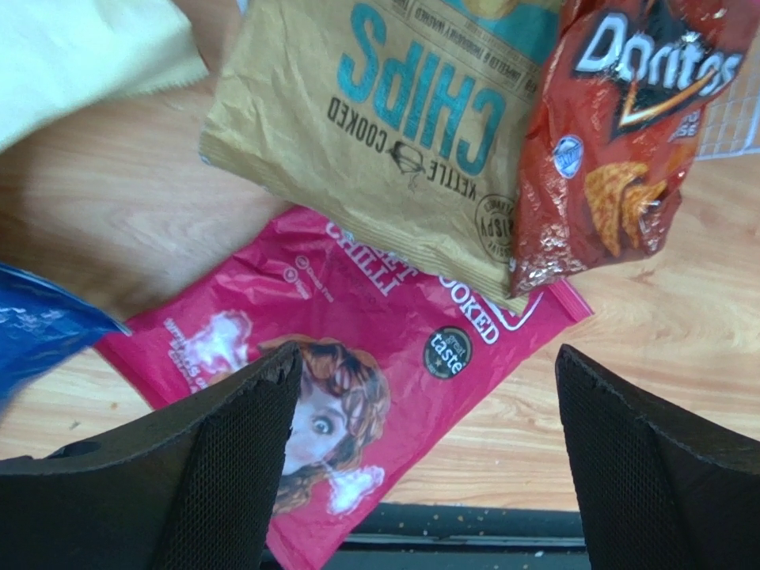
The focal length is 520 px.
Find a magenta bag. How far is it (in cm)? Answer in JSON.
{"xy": [410, 347], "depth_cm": 30.3}
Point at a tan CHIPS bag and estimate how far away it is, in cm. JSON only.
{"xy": [368, 117], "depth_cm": 27.1}
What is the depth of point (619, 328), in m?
0.409
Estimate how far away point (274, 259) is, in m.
0.290
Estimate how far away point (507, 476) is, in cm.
40.4
